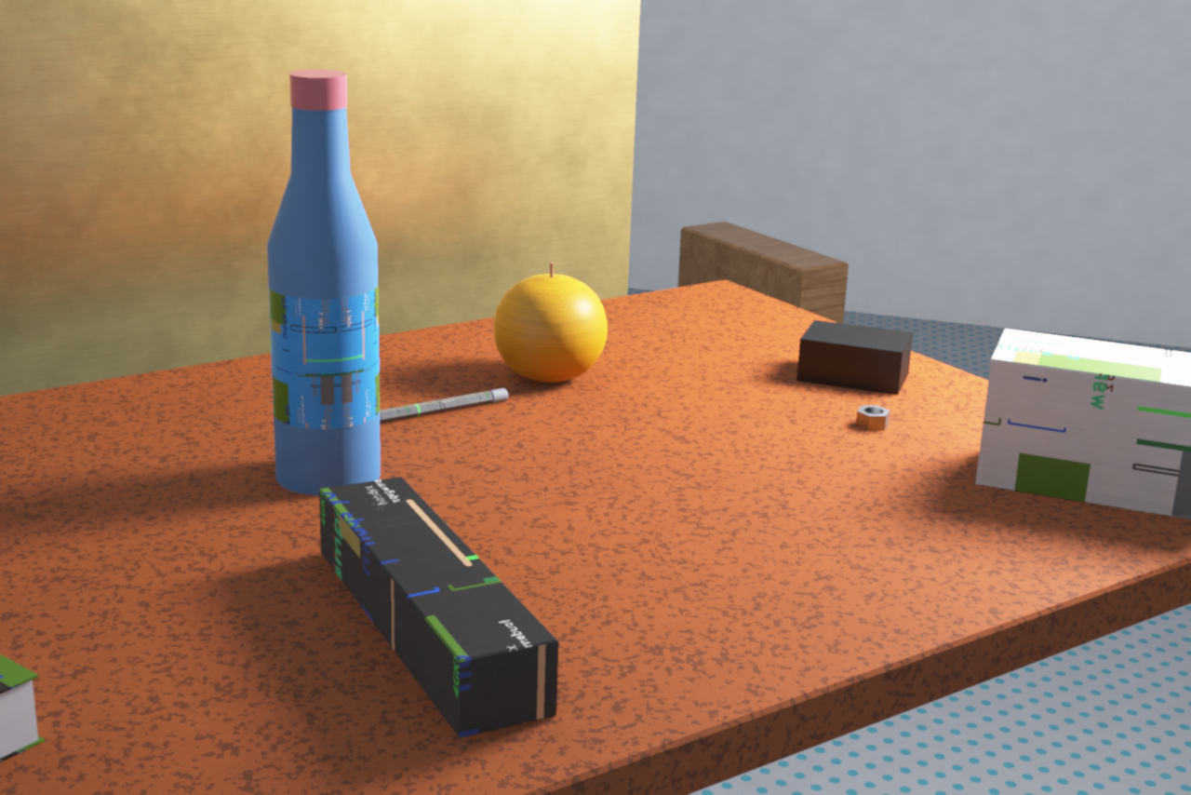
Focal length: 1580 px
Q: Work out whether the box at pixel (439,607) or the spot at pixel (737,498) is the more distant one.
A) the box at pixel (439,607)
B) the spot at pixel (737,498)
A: B)
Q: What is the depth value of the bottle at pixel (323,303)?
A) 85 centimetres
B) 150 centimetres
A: A)
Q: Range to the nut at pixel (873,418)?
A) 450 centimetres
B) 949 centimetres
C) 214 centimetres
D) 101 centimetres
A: D)
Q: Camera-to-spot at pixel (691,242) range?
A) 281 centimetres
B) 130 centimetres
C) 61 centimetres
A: A)
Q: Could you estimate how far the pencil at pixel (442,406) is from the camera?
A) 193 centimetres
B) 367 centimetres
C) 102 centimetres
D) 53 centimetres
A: C)
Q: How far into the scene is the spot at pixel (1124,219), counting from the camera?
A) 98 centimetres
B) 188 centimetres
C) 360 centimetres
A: C)
